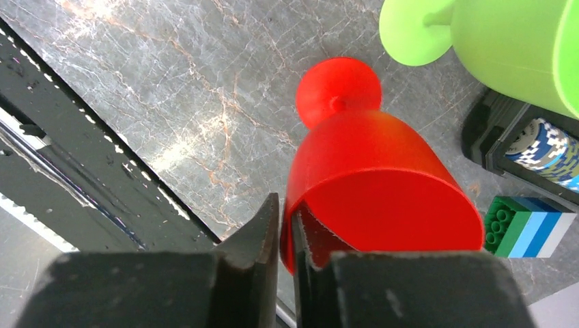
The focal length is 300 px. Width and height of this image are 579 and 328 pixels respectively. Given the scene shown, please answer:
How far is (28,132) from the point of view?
247mm

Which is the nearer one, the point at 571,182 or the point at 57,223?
the point at 571,182

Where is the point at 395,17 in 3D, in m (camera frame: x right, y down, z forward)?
(0.088, -0.121, 0.241)

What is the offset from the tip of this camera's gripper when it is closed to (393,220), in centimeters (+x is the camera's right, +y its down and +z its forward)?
(5.8, 1.3, 0.8)

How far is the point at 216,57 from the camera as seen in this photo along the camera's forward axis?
0.241 metres

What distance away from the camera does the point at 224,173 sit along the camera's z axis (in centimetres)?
28.6

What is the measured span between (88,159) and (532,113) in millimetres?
382

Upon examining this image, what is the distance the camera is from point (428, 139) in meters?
0.296

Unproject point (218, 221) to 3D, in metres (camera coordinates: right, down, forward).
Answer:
(-0.073, 0.058, 0.308)

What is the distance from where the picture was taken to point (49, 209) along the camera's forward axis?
27.7cm

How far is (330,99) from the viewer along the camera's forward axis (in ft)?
0.807

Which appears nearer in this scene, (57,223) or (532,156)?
(532,156)

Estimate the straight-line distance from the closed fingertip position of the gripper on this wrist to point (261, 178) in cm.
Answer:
14.6

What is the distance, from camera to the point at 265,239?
8.8 cm

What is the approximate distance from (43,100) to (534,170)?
1.388 feet

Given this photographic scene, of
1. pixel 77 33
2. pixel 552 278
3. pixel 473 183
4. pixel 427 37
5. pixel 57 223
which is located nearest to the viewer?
pixel 77 33

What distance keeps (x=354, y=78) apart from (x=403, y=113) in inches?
2.72

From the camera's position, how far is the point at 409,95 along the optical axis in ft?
0.899

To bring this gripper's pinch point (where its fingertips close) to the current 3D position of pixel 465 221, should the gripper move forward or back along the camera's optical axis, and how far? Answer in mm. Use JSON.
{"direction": "back", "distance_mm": 21}

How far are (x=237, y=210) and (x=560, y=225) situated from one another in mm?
355

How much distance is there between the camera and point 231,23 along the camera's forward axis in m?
0.232

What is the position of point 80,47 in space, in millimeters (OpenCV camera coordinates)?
(-160, -91, 226)

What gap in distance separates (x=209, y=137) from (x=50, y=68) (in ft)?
0.435

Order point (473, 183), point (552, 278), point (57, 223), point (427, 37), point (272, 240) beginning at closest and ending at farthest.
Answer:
point (272, 240) → point (427, 37) → point (57, 223) → point (473, 183) → point (552, 278)

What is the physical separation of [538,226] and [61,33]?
487 millimetres

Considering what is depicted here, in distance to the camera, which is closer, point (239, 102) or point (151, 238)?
point (239, 102)

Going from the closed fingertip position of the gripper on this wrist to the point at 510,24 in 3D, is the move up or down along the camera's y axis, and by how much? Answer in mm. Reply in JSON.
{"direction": "up", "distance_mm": 72}
